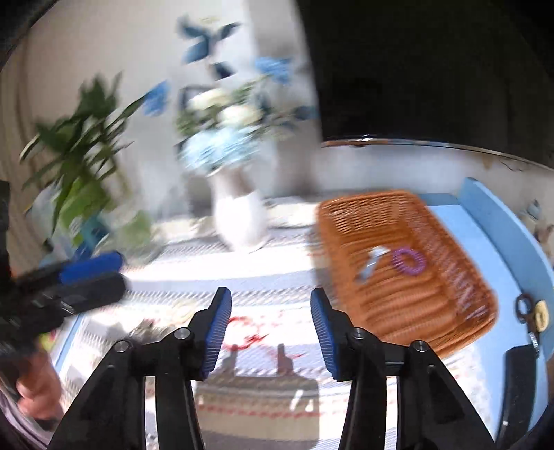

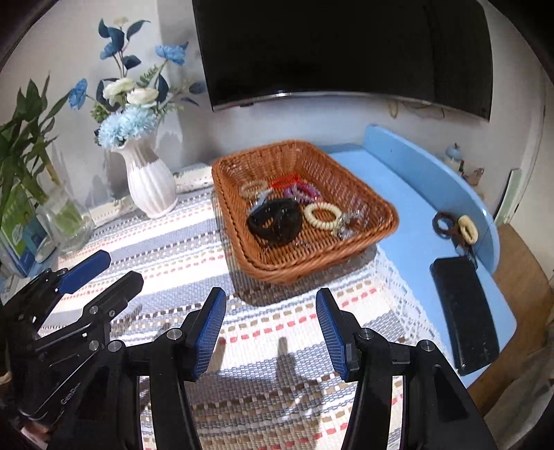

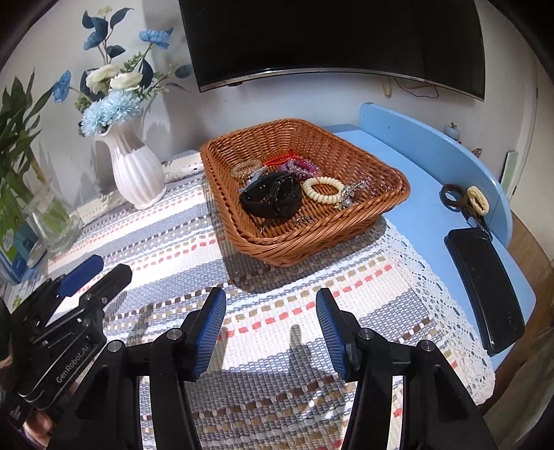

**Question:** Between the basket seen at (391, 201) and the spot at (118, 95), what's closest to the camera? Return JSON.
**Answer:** {"result": "basket seen at (391, 201)"}

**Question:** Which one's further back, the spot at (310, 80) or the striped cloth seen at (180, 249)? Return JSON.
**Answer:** {"result": "spot at (310, 80)"}

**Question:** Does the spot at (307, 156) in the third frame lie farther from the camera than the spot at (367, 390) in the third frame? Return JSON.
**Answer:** {"result": true}

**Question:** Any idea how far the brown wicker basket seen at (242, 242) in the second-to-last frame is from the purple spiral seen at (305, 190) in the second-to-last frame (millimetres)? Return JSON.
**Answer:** {"result_mm": 163}

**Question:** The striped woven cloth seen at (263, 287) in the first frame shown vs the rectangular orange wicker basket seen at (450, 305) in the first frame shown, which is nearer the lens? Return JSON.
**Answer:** {"result": "rectangular orange wicker basket"}

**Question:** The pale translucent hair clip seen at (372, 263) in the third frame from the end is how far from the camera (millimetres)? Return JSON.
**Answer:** {"result_mm": 276}

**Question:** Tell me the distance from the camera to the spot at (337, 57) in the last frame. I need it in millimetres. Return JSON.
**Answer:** {"result_mm": 285}

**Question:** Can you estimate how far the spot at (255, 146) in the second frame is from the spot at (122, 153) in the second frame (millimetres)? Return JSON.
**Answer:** {"result_mm": 312}

